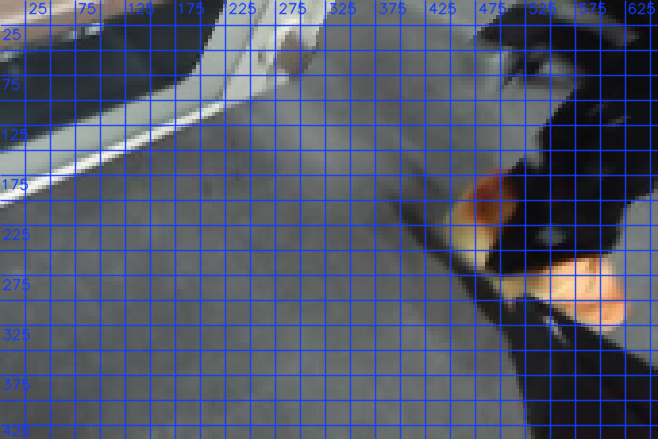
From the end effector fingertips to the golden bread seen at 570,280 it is 14.9 inches.
